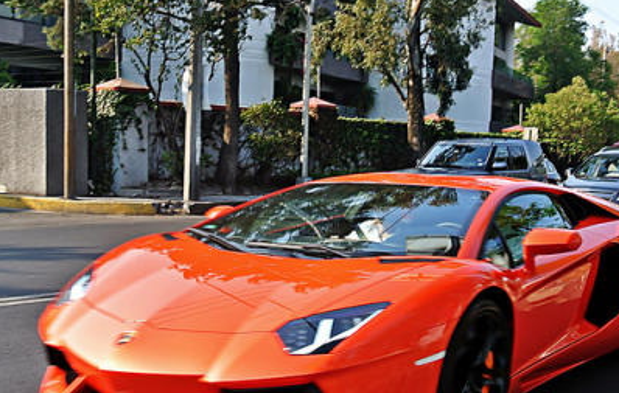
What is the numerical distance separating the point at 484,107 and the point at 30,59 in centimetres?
2952

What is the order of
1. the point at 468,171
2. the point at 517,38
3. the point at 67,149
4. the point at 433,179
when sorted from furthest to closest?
the point at 517,38 > the point at 67,149 > the point at 468,171 > the point at 433,179

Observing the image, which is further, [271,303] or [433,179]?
[433,179]

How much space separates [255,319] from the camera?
290 centimetres

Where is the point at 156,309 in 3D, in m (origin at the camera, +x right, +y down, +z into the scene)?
(-0.63, 0.47, 3.06)

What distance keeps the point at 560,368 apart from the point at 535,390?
0.22 metres

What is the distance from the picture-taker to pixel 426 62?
30777 millimetres

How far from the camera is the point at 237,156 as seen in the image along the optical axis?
20.7m

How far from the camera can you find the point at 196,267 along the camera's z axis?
137 inches

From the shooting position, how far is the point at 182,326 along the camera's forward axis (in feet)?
9.54

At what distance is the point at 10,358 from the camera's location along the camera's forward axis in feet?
14.6

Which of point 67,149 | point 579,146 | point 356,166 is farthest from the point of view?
point 579,146

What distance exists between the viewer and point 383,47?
2296 cm

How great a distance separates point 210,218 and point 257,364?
200 centimetres

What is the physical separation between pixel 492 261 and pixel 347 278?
0.88 m

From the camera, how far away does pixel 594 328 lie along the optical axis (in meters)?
4.45

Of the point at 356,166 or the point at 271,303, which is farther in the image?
the point at 356,166

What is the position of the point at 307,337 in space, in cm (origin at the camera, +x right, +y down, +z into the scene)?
(-1, 53, 279)

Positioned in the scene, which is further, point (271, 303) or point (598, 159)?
point (598, 159)

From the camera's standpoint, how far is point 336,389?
2.69 metres

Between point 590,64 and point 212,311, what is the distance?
234 feet

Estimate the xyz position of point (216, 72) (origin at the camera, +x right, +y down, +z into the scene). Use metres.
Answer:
(-3.98, -5.34, 31.91)

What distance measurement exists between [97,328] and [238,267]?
0.70m
